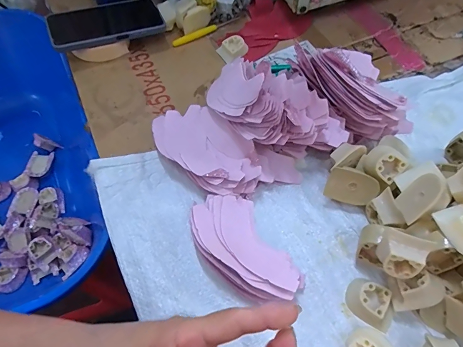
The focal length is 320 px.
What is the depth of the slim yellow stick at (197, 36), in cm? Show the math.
Opposite edges: (172, 45), (217, 26)
Real span ≈ 8.0 cm
Span in pixels = √((217 − 172)² + (45 − 26)²) = 49 px
Depth = focal length × real span / span in pixels = 320 × 8.0 / 49 = 52.2 cm
